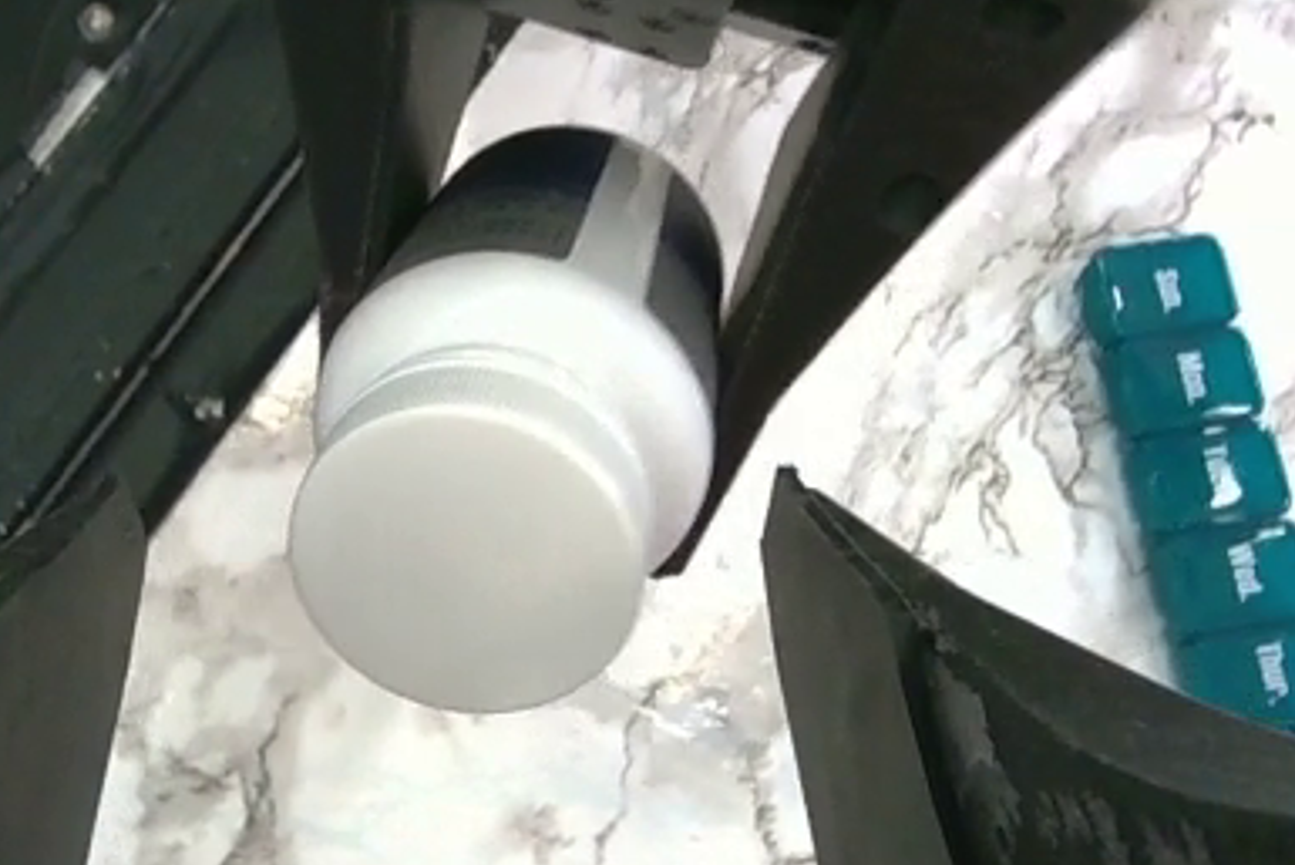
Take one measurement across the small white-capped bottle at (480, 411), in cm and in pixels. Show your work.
True size: about 4.9 cm
Edges: (320, 380), (712, 458)
Apparent size = sqrt((712 - 320)^2 + (458 - 380)^2) = 400 px
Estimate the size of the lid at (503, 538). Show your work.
True size: about 3.8 cm
Edges: (290, 538), (644, 538)
Apparent size = 644 - 290 = 354 px
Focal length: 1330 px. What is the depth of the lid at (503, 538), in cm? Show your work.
Distance = focal length * true size / apparent size = 1330 * 3.8 / 354 = 14.3 cm
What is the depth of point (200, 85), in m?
0.421
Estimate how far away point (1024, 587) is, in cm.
39.2
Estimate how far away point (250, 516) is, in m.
0.392
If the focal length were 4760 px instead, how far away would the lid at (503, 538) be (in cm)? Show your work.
Distance = focal length * true size / apparent size = 4760 * 3.8 / 354 = 51.1 cm
